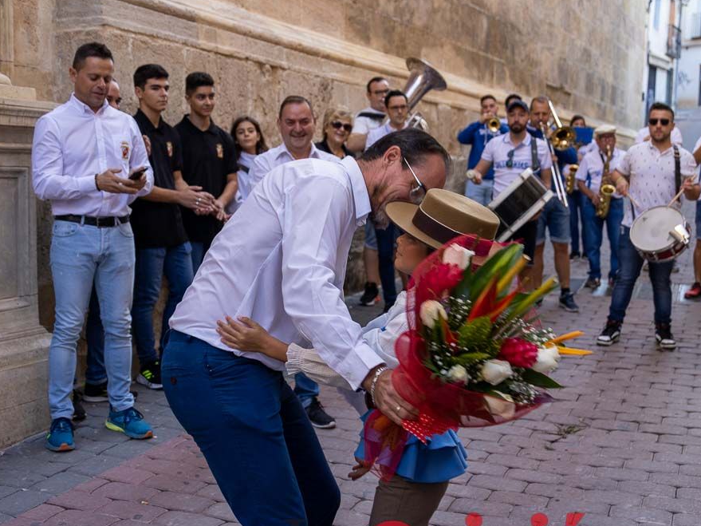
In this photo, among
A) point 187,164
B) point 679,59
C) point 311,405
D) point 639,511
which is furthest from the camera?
point 679,59

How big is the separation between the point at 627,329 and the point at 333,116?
3335 mm

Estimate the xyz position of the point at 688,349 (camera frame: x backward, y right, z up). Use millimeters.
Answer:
(-7963, 2829, -720)

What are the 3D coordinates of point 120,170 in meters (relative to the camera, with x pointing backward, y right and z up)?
(-5.23, -1.25, 0.50)

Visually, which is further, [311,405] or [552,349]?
[311,405]

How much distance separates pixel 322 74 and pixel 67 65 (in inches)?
133

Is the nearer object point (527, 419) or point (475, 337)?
point (475, 337)

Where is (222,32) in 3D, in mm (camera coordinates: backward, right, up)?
(-7752, -1025, 1852)

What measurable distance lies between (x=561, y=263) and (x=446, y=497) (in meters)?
5.60

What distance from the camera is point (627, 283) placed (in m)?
8.14

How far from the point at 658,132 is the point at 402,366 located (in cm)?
651

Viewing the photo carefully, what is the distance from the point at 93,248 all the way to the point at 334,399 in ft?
6.31

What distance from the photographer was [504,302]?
2.29 m

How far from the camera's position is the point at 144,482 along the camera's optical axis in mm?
4713

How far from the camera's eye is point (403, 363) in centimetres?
231

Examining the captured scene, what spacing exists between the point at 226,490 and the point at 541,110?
396 inches

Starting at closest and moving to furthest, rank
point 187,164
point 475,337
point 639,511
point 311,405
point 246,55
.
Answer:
point 475,337 < point 639,511 < point 311,405 < point 187,164 < point 246,55

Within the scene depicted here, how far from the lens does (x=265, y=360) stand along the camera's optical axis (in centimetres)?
271

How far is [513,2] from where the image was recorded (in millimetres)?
15329

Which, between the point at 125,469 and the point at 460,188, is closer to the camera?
the point at 125,469

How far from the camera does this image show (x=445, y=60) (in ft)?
42.2

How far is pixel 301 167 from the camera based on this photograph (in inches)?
104

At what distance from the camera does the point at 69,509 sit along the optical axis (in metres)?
4.35
